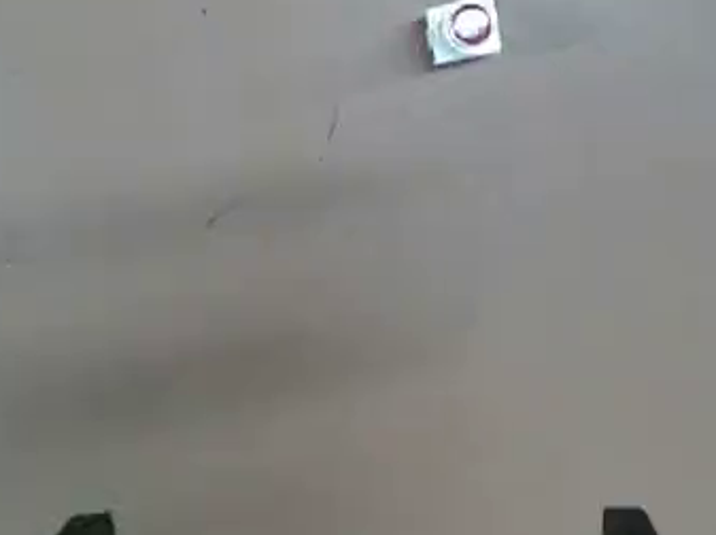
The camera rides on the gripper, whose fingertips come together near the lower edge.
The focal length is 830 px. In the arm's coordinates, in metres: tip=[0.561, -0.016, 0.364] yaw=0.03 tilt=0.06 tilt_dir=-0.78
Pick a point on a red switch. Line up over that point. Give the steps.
Red switch: at (464, 30)
Where the gripper would land: (376, 223)
Gap right in the picture ≈ 0.050 m
Gap up in the picture ≈ 0.113 m
Picture right, in the arm's axes = (cos(yaw), sin(yaw)) = (cos(0.03), sin(0.03)) = (1.000, 0.030)
Picture up, in the arm's axes = (-sin(yaw), cos(yaw)) = (-0.030, 1.000)
Move = gap right · picture right + gap up · picture up = 0.050 · (1.000, 0.030) + 0.113 · (-0.030, 1.000) = (0.047, 0.115) m
Goal = tip + move = (0.561, -0.016) + (0.047, 0.115) = (0.608, 0.099) m
Length of the move = √(0.047² + 0.115²) = 0.124 m
Lined up before the move (within 0.02 m)? 0.124 ≥ 0.02, so no
